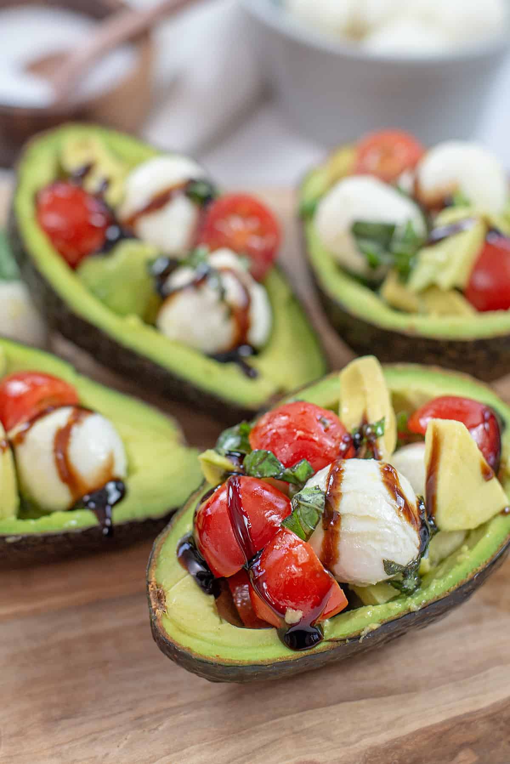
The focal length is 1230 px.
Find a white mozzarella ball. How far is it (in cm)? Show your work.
Pixel: (369, 523)
Edges: (363, 459), (375, 583)
Size in pixels = √((375 − 363)² + (583 − 459)²) = 125 px
Actual size ≈ 2.5 cm
Depth = focal length × actual size / size in pixels = 1230 × 2.5 / 125 = 24.6 cm
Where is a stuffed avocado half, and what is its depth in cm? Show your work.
Pixel: (159, 271)
Edges: (21, 157), (305, 383)
Size in pixels = √((305 − 21)² + (383 − 157)²) = 363 px
Actual size ≈ 9.7 cm
Depth = focal length × actual size / size in pixels = 1230 × 9.7 / 363 = 32.9 cm
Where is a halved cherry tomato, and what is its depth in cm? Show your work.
Pixel: (302, 435)
Edges: (253, 428), (351, 442)
Size in pixels = √((351 − 253)² + (442 − 428)²) = 99 px
Actual size ≈ 2.1 cm
Depth = focal length × actual size / size in pixels = 1230 × 2.1 / 99 = 26.1 cm
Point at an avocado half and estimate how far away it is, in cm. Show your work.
Pixel: (137, 335)
Edges: (14, 200), (275, 397)
Size in pixels = √((275 − 14)² + (397 − 200)²) = 327 px
Actual size ≈ 8.5 cm
Depth = focal length × actual size / size in pixels = 1230 × 8.5 / 327 = 32.0 cm
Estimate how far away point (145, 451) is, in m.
0.29
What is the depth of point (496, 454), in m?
0.27
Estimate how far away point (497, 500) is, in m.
0.26
